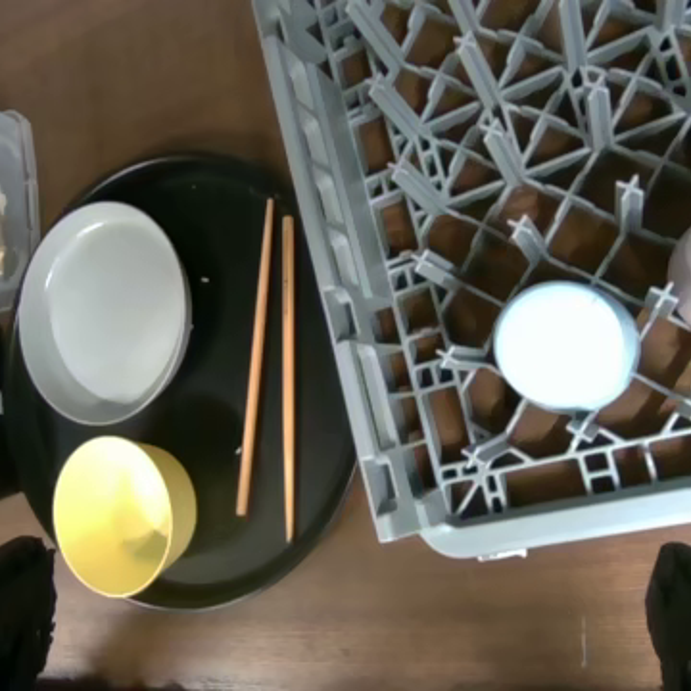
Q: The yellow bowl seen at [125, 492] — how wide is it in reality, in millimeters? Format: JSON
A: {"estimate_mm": 120}
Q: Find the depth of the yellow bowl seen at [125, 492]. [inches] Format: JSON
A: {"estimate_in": 20.1}
